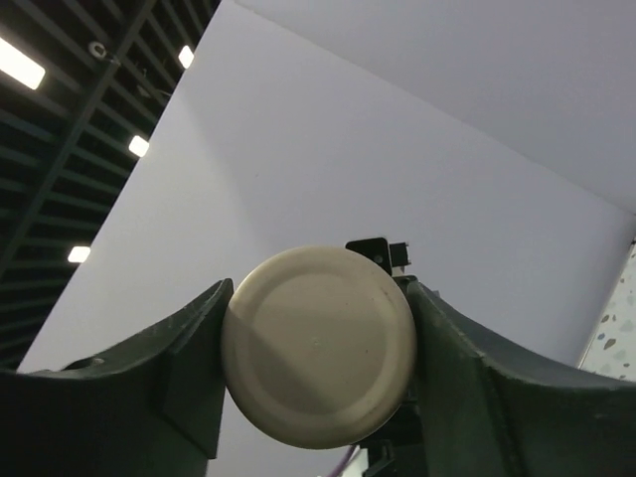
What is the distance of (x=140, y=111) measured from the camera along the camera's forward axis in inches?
101.88

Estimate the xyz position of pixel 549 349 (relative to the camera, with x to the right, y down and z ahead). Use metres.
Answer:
(0.438, 0.206, 0.760)

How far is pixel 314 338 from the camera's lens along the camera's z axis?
11.9 centimetres

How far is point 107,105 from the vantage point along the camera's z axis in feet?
7.639

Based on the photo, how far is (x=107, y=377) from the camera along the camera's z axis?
2.43 inches

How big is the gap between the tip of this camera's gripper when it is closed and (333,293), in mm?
28

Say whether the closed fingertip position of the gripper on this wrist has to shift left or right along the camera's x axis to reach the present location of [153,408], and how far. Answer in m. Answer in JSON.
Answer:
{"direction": "left", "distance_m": 0.033}

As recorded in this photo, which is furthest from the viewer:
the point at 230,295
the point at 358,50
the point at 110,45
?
the point at 110,45

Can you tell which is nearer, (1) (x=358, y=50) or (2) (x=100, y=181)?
(1) (x=358, y=50)

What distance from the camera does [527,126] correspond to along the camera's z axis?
0.680 meters

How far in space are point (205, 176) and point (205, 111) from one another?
0.125 meters

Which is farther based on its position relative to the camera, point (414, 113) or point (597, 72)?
point (414, 113)

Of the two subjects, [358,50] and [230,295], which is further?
[358,50]

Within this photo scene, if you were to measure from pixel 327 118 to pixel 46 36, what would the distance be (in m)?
1.942

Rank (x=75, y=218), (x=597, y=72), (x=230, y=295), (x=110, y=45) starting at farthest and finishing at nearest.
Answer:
(x=75, y=218)
(x=110, y=45)
(x=597, y=72)
(x=230, y=295)

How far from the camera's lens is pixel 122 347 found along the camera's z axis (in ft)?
0.284

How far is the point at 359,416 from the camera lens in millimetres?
113

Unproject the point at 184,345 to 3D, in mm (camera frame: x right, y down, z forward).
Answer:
(-33, 24, 91)

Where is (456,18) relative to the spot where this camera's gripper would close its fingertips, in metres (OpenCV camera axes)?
(0.179, -0.325, 0.376)

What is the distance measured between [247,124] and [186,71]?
0.158 metres

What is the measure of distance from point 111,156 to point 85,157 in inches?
8.92

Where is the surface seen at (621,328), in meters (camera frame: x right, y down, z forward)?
(0.505, 0.143, 0.660)

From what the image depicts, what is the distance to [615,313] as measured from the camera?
0.687 metres

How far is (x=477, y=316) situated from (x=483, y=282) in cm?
6.7

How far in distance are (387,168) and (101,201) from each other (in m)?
2.475

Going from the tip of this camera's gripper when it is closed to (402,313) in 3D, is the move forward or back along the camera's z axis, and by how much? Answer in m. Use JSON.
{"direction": "back", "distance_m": 0.029}

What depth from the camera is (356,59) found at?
749 mm
